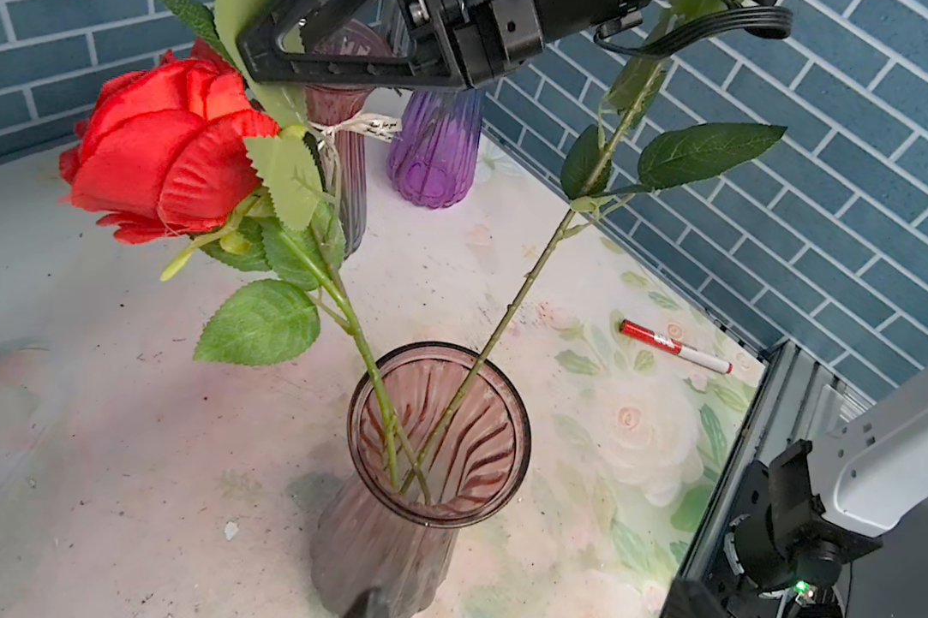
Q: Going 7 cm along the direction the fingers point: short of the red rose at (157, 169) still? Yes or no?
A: Yes.
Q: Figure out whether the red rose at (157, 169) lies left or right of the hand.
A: I'm going with left.
